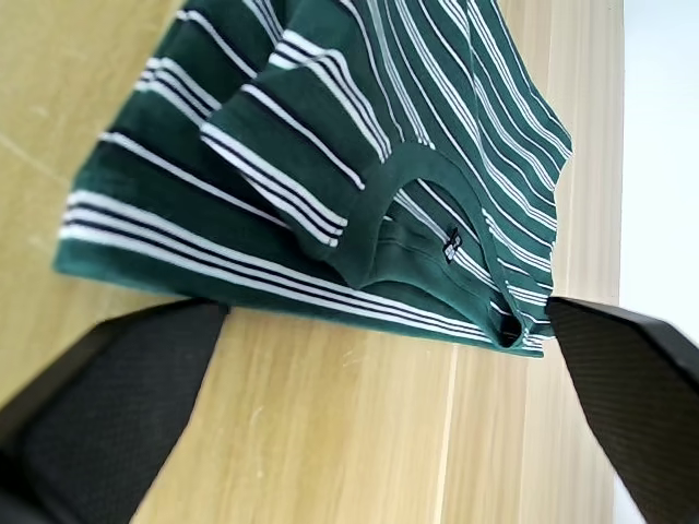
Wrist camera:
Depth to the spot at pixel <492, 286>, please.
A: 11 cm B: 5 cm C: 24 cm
C: 24 cm
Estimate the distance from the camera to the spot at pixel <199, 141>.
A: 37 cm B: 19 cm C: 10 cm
C: 10 cm
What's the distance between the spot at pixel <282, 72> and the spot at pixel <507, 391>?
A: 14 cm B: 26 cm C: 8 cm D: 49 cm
B: 26 cm
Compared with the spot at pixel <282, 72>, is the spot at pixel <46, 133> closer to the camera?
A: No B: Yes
B: Yes
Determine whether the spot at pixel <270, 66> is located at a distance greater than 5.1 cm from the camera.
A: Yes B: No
A: Yes
